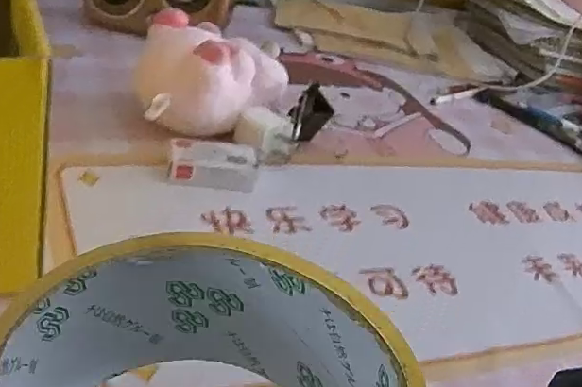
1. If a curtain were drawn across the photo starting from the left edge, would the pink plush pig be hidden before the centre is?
yes
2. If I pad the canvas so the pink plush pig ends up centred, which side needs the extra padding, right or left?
left
